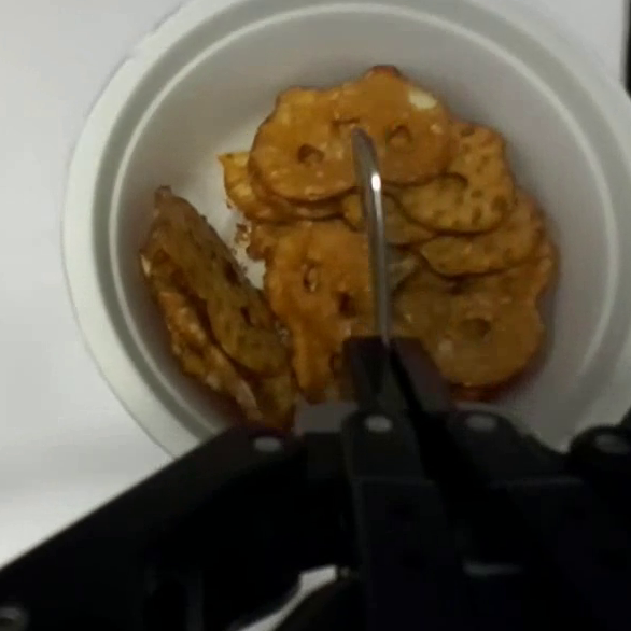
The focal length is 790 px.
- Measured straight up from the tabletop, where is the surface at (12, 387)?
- Roughly 0.0 centimeters.
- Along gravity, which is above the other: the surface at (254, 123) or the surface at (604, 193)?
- The surface at (604, 193).
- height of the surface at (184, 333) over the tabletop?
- Roughly 3.5 centimeters.
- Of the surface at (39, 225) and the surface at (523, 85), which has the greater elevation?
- The surface at (523, 85).
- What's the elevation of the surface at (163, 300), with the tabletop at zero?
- Roughly 3.5 centimeters.
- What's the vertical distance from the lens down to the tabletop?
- Roughly 24.7 centimeters.
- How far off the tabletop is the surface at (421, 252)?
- Roughly 3.7 centimeters.
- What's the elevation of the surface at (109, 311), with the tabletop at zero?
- Roughly 5.2 centimeters.
